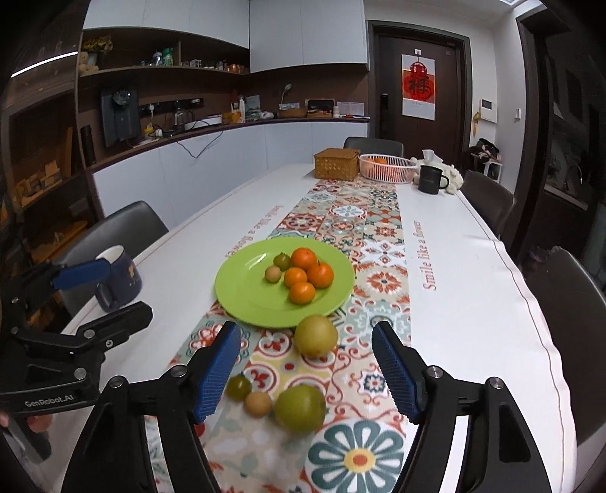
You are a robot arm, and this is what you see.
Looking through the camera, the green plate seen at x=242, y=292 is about 35.0 cm away.
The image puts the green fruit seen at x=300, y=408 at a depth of 17.1 cm.
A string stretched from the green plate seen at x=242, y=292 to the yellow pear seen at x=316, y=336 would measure 15.7 cm.
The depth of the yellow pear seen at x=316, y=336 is 24.2 cm.
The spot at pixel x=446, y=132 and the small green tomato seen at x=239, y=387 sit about 252.9 cm from each other.
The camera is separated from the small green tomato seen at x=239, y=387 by 20.7 cm.
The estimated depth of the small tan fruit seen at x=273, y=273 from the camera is 36.1 cm.
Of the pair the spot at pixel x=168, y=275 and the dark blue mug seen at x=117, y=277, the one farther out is the spot at pixel x=168, y=275.
